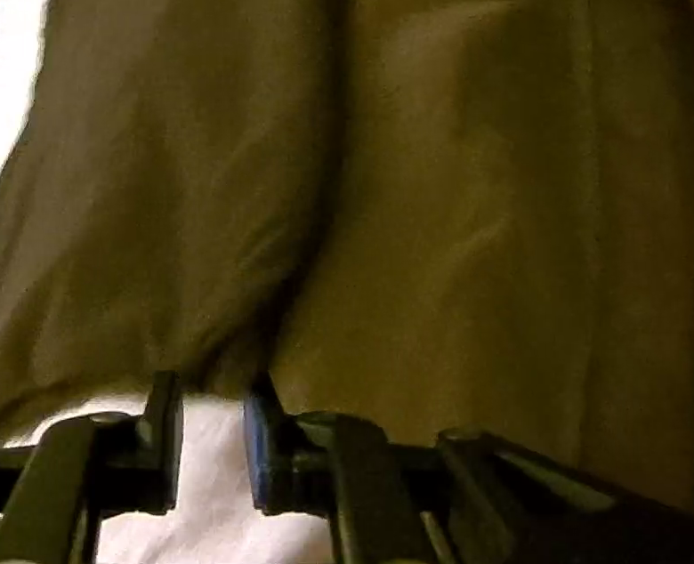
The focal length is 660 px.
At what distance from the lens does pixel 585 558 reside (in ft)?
0.222

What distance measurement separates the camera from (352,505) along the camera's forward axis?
0.082 meters

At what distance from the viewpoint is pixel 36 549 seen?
0.065 m

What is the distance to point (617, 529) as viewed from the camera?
0.239 feet
